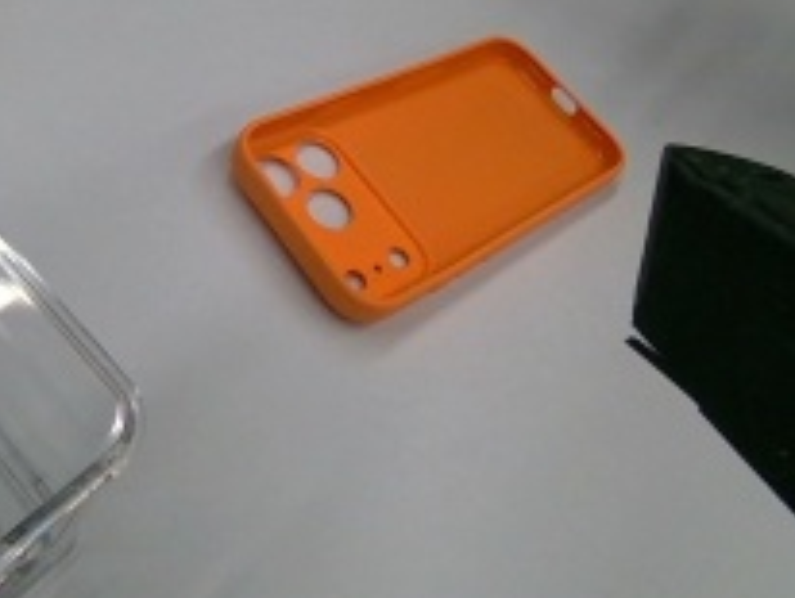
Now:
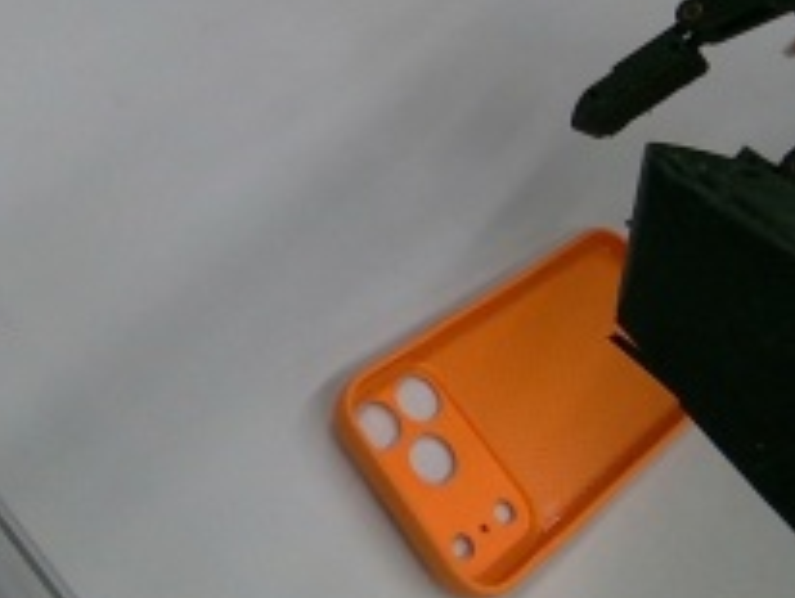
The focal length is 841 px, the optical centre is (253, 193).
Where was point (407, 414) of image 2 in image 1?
[306, 172]
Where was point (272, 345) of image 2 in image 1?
[175, 107]
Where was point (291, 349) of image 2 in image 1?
[194, 112]
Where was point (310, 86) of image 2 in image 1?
out of view
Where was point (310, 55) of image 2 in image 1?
out of view
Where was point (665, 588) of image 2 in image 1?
[553, 334]
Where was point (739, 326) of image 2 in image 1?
on the gripper
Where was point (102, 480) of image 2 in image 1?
out of view
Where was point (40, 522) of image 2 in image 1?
out of view
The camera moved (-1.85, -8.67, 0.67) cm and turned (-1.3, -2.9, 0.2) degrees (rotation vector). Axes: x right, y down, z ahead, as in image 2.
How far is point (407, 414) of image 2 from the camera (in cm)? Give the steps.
Match in image 1: (306, 172)
Lens distortion: small
Without the rotation = (306, 172) rotated by (1.3, 2.9, -0.2) degrees = (349, 152)
Disparity in y = 152 - 414 = -262 px
Pixels from centre = 152 - 193 = -41 px
Depth = (focal length * move down - pixels from centre * move ahead) / disparity = (841 * (-8.67) - (-41) * 0.67) / (-262) = (-7291.47 - (-27.47)) / (-262) = -7264 / (-262) = 27.7 cm
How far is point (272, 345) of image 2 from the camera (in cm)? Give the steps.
Match in image 1: (175, 107)
Lens distortion: small
Without the rotation = (175, 107) rotated by (1.3, 2.9, -0.2) degrees = (217, 88)
Disparity in y = 88 - 345 = -257 px
Pixels from centre = 88 - 193 = -105 px
Depth = (focal length * move down - pixels from centre * move ahead) / disparity = (841 * (-8.67) - (-105) * 0.67) / (-257) = (-7291.47 - (-70.35)) / (-257) = -7221.12 / (-257) = 28.1 cm
